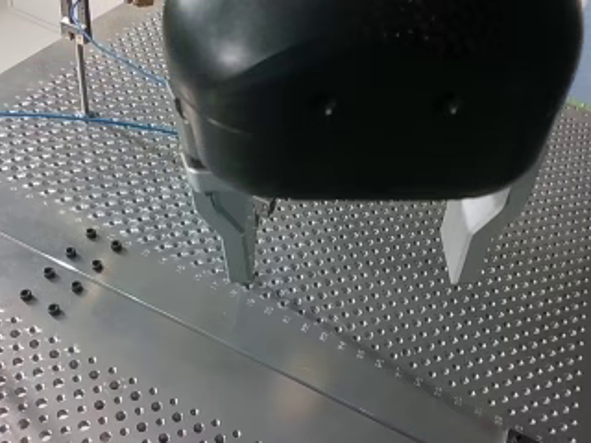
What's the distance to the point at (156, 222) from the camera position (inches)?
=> It's 24 in away.
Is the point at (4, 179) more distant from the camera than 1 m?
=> no
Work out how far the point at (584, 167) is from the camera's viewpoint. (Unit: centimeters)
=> 84 cm from the camera.
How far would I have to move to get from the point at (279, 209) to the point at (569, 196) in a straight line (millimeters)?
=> Best guess: 421 mm.
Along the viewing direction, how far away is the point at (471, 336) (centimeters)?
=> I'd estimate 58 cm.
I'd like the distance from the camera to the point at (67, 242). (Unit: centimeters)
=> It's about 57 cm away.
